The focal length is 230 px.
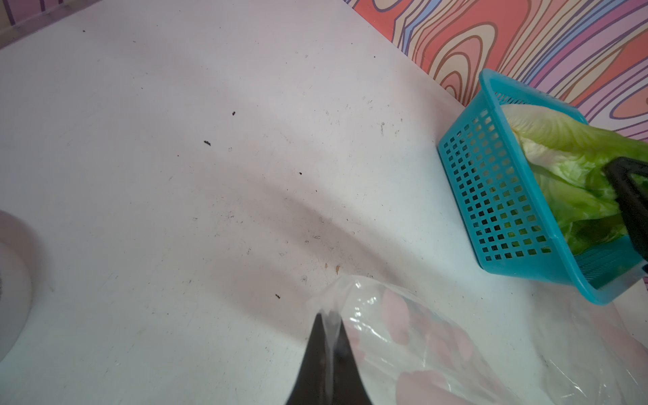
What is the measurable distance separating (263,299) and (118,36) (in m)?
0.25

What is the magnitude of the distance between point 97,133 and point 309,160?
173mm

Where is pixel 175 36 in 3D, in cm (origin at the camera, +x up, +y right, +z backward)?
(15.3, -15.1, -22.8)

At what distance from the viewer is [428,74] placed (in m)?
0.48

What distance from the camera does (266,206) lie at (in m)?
0.21

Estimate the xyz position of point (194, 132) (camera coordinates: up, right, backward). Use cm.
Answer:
(5.6, -11.8, -20.3)

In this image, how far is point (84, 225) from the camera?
0.15m

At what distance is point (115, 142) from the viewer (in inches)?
6.84

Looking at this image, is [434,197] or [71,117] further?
[434,197]

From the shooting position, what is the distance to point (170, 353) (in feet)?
0.48

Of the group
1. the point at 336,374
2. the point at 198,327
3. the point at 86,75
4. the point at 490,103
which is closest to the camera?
the point at 336,374

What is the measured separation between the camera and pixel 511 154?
246 millimetres

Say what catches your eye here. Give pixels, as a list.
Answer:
- clear bag (438, 350)

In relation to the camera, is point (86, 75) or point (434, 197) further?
point (434, 197)

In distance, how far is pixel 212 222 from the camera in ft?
0.61

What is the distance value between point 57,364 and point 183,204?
0.343 feet

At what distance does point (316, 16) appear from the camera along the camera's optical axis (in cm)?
34.7

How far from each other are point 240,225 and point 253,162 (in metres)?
0.06
